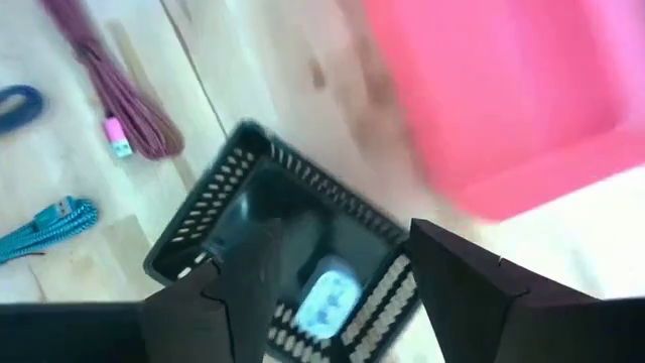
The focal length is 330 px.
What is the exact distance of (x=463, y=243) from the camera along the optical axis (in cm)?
8.6

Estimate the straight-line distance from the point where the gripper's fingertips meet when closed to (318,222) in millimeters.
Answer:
143

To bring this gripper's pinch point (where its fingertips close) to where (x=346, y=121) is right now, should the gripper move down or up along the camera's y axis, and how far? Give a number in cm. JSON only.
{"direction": "up", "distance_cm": 6.3}

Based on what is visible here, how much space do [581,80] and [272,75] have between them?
0.796 feet

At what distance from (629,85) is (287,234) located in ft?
0.943

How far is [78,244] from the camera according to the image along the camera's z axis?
24.7cm

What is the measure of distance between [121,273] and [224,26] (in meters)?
0.203

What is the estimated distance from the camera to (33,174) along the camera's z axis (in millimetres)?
244

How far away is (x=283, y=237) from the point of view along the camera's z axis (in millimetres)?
251

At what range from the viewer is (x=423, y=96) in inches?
9.97

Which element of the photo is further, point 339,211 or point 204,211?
point 339,211

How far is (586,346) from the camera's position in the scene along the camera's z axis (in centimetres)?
4.6

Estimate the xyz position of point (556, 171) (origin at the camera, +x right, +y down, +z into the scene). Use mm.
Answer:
(165, -6, 228)

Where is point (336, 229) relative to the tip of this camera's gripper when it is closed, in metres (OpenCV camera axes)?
(0.001, 0.019, 0.143)

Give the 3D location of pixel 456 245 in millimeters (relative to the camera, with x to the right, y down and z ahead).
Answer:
(35, 17, 84)

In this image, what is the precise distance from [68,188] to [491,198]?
309mm

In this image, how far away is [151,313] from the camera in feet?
0.115

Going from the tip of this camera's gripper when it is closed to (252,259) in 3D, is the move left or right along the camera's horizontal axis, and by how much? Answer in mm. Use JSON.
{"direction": "left", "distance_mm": 26}

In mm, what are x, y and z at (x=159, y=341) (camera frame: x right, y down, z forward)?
(-18, 18, 36)

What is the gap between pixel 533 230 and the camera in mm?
260

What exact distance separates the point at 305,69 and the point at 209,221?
0.438 feet

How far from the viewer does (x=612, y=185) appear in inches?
10.29

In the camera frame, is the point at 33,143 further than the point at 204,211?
Yes

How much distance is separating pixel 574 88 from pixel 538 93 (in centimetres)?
3.0
